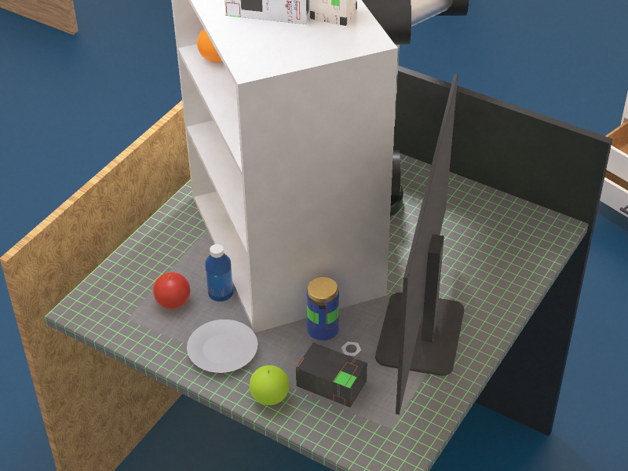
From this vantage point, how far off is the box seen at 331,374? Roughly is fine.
The box seen at 331,374 sits about 8 feet away.
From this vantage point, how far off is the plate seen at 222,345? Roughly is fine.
The plate seen at 222,345 sits about 9 feet away.
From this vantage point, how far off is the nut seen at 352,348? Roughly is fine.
The nut seen at 352,348 sits about 8 feet away.
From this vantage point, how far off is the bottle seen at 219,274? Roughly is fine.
The bottle seen at 219,274 sits about 9 feet away.
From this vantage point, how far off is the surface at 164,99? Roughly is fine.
The surface at 164,99 sits about 15 feet away.
